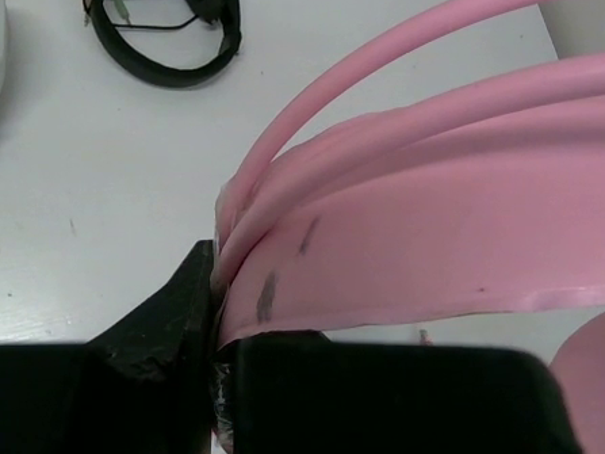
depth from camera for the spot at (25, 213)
~455 millimetres

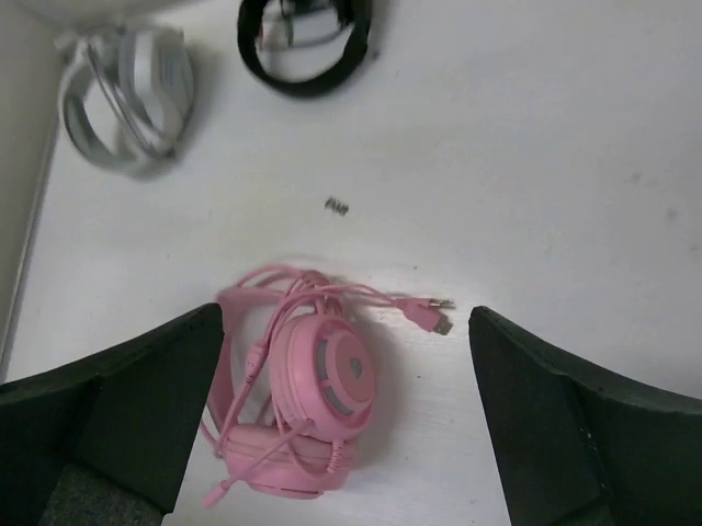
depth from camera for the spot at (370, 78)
~450 millimetres

